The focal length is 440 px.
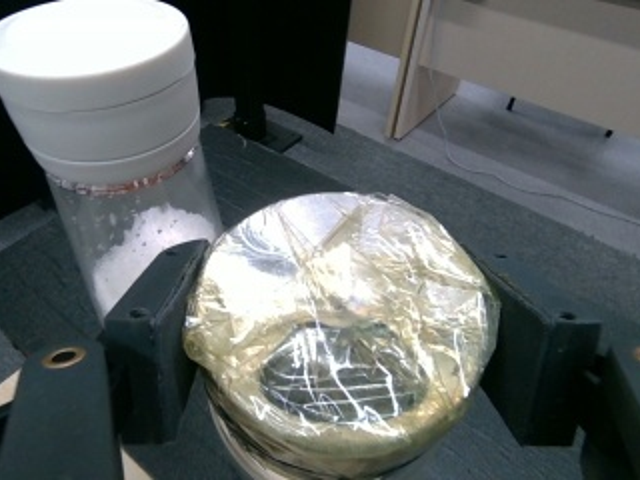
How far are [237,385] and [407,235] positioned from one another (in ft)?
0.140

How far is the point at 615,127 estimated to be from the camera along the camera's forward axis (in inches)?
53.41

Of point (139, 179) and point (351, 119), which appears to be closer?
point (139, 179)

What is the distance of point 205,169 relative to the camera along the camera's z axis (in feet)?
0.530

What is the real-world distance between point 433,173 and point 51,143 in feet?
5.470

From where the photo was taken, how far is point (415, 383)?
71 millimetres

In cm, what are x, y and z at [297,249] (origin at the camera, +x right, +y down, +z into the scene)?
(-0.5, 0.2, 8.5)

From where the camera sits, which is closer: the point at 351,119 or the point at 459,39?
the point at 459,39

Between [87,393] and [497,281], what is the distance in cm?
7.2

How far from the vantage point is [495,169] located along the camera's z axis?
1.749 metres

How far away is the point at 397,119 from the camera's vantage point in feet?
5.869

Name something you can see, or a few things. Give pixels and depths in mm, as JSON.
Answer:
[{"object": "jar", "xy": [339, 331], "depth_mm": 74}]

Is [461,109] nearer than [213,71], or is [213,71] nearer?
[213,71]

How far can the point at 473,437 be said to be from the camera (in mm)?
186

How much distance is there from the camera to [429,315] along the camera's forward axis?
7.8 centimetres

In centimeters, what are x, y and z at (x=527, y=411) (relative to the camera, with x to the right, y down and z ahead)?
(3.5, 2.9, 7.7)

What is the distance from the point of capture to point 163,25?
126 millimetres

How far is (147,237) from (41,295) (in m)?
0.114
